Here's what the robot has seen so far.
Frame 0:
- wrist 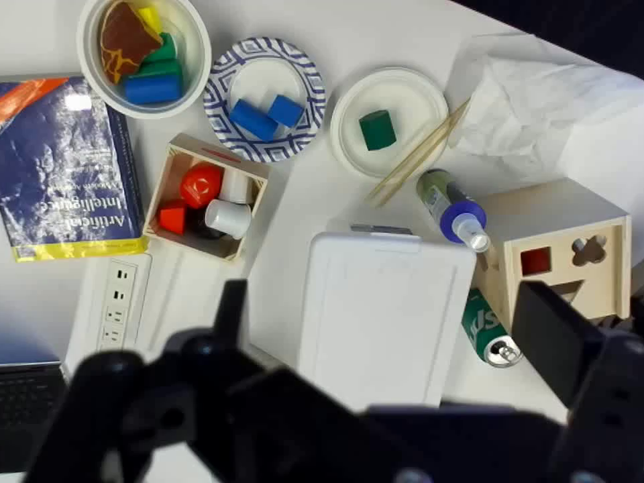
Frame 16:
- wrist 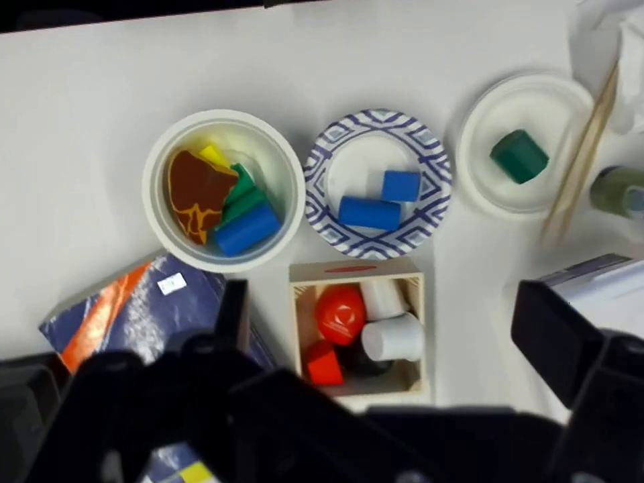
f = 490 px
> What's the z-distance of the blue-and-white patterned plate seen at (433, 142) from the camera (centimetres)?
50.0 centimetres
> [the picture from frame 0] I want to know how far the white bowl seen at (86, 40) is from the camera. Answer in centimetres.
55.4 centimetres
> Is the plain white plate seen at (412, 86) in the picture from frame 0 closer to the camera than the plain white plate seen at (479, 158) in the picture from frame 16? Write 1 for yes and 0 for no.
0
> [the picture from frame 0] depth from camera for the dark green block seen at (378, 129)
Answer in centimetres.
63.6 centimetres
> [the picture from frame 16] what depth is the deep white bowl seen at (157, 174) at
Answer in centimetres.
45.2 centimetres
